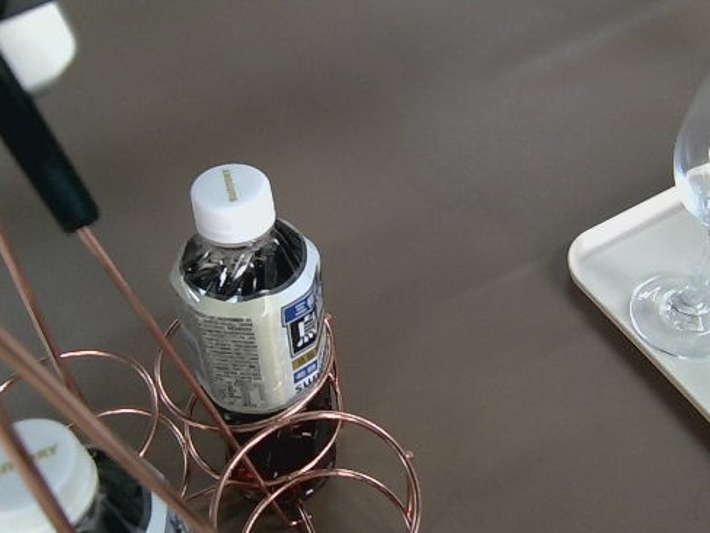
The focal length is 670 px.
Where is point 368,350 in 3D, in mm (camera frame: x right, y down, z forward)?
(9, 57, 455)

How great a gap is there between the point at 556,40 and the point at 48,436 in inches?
23.80

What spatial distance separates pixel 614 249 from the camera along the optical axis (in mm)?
481

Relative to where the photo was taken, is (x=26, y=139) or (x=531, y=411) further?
(x=531, y=411)

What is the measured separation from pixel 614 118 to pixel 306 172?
10.58 inches

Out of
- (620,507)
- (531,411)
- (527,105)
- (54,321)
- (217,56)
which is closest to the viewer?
(620,507)

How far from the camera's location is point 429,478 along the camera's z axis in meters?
0.393

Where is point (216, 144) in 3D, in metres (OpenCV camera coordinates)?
(-0.125, -0.109, 0.615)

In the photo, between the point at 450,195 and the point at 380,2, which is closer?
the point at 450,195

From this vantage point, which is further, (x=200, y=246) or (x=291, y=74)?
(x=291, y=74)

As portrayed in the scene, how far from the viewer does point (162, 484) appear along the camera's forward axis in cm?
15.0

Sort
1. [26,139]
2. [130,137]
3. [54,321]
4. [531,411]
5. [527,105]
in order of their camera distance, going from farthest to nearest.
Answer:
[130,137] → [527,105] → [54,321] → [531,411] → [26,139]

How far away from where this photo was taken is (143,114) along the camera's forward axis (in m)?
0.656

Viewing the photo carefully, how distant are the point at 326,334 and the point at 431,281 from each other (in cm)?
18.3

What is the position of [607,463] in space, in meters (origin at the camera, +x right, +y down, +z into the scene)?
(0.147, 0.115, 0.384)

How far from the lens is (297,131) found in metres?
0.613

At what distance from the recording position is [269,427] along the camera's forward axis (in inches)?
11.88

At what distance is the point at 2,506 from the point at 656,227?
453mm

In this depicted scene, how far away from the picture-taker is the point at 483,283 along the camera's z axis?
1.568 ft

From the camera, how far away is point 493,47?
65.8 cm

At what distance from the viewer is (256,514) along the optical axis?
339mm

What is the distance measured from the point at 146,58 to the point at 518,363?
1.683 feet

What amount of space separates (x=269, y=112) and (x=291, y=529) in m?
0.388
